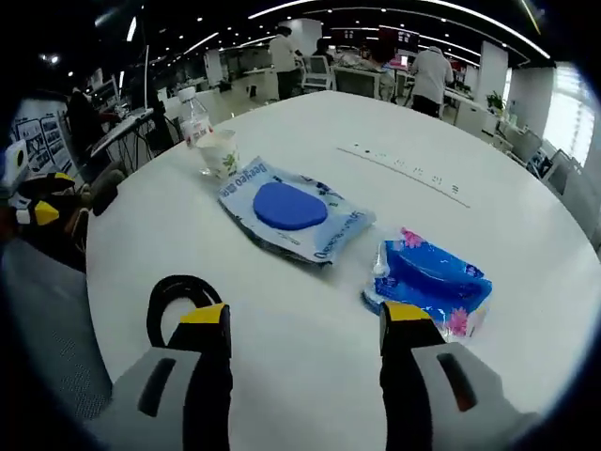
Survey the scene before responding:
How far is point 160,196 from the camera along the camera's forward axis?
1.039 ft

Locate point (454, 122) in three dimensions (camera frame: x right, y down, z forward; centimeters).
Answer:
(217.2, -144.3, 197.8)

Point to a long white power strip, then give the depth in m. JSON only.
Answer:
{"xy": [404, 169], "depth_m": 0.334}

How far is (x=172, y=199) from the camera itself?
307 mm

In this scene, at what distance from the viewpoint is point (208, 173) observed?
35.1 centimetres

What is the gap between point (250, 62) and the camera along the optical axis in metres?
4.085

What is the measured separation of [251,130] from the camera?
1.642 ft

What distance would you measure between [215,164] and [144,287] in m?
0.215

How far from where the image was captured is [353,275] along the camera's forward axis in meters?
0.199

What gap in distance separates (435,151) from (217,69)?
6360 mm

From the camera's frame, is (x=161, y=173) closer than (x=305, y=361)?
No

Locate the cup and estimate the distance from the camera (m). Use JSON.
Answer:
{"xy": [219, 152], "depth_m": 0.274}

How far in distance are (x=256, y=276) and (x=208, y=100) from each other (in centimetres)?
209.9

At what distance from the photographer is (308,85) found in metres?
2.473

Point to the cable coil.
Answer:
[178, 303]

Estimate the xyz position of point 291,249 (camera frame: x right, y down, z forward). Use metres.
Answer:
(-0.012, 0.028, 0.205)

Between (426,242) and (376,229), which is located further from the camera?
(376,229)

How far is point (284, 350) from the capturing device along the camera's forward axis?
0.149 meters

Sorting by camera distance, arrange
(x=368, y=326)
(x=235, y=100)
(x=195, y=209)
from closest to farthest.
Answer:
(x=368, y=326), (x=195, y=209), (x=235, y=100)

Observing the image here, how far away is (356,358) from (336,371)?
2.1 centimetres

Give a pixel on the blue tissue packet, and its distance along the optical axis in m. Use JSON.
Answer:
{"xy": [430, 282], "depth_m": 0.157}
